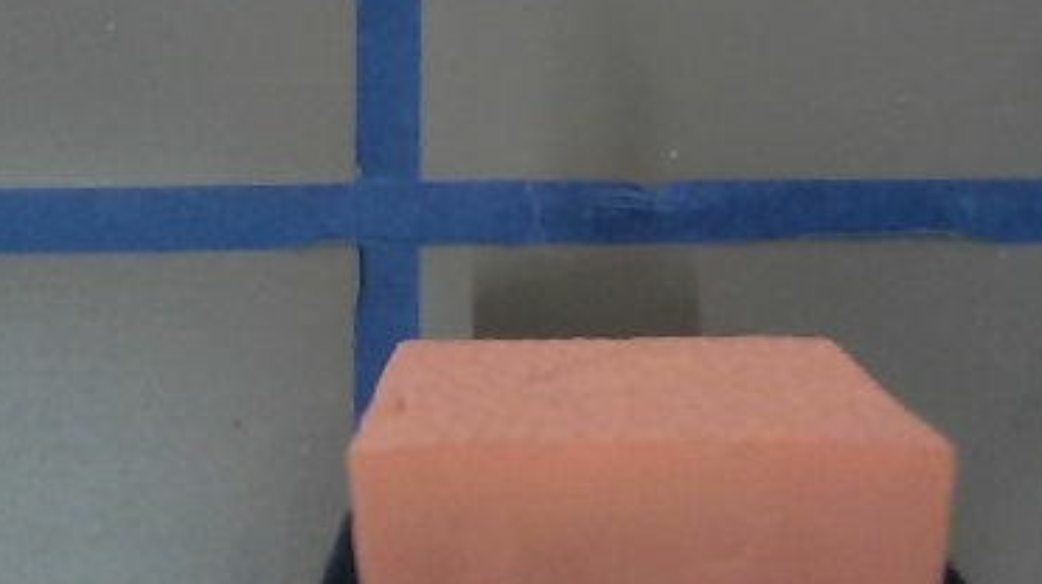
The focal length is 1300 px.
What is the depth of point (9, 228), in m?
0.199
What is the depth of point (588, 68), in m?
0.199
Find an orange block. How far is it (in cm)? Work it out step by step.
Location: (650, 557)
Edge pixels: (358, 555), (945, 555)
Size in the image = 945 - 358 = 587 px
True size ≈ 5.7 cm
Distance = focal length * true size / size in the image = 1300 * 5.7 / 587 = 12.6 cm
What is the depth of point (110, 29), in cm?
20.0
